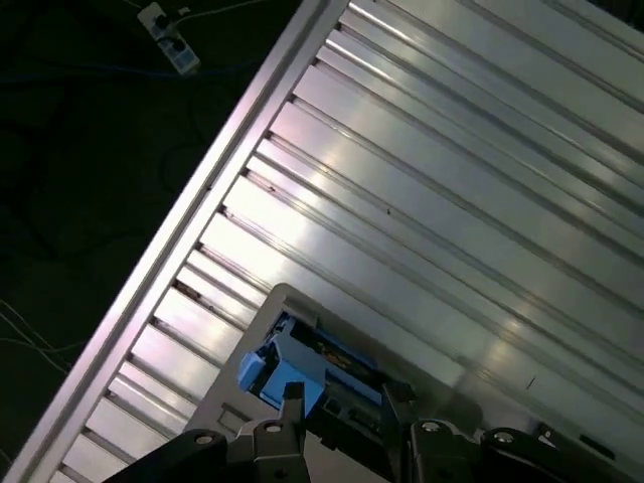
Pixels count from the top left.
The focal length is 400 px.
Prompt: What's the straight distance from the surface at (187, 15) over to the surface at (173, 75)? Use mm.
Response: About 191 millimetres.

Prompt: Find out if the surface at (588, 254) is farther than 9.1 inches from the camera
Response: Yes

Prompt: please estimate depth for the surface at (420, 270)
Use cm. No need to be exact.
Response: 36 centimetres from the camera.

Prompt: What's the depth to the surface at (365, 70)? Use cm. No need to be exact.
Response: Around 36 centimetres.

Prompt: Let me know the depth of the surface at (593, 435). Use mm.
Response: It's roughly 350 millimetres from the lens.

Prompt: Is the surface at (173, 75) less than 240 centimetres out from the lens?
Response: Yes

